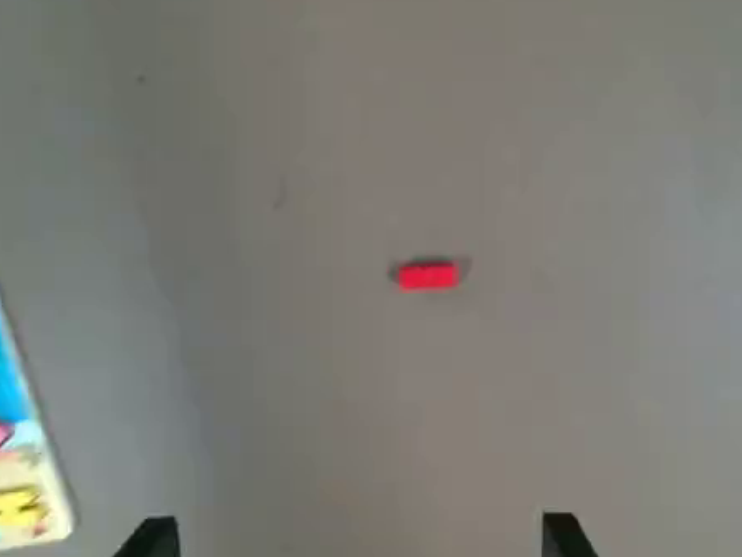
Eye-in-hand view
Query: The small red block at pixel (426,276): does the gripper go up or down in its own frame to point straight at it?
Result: Move up.
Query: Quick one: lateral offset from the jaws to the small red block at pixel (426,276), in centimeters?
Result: 2 centimeters to the right, approximately.
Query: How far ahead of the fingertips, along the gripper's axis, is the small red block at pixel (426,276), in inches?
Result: Around 8 inches to go.
